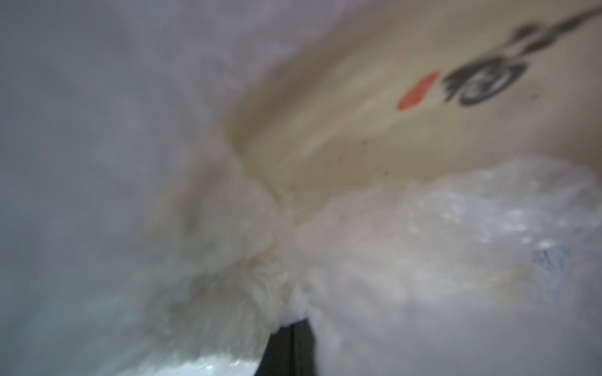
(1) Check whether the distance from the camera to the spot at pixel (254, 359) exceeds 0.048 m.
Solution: yes
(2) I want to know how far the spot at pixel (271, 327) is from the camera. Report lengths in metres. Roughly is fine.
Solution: 0.08
